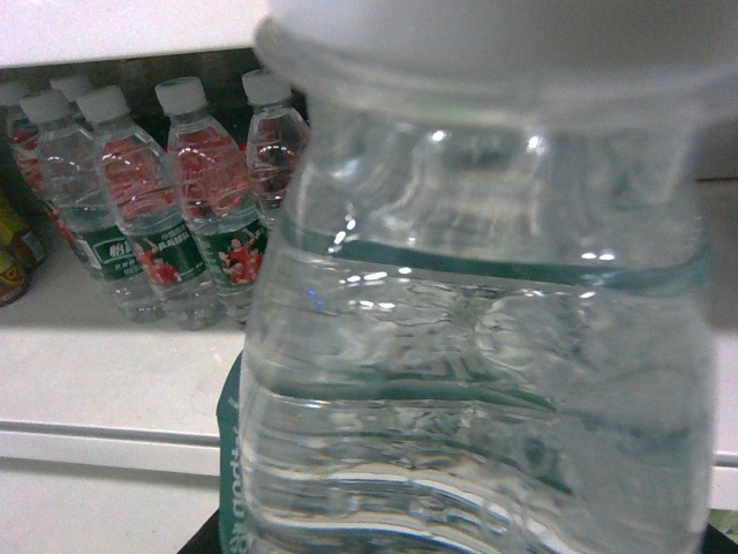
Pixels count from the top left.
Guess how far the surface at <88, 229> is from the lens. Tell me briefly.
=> About 0.408 meters from the camera.
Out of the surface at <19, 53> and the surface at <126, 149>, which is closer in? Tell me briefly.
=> Closer: the surface at <19, 53>
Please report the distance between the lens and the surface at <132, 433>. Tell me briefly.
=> Somewhere near 0.378 meters.
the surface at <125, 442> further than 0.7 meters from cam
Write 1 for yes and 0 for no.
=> 0
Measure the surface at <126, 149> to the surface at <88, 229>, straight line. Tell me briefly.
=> approx 0.097 meters
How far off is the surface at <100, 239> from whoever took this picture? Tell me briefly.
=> 0.415 meters.
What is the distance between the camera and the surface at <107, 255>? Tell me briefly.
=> Looks like 0.425 meters.
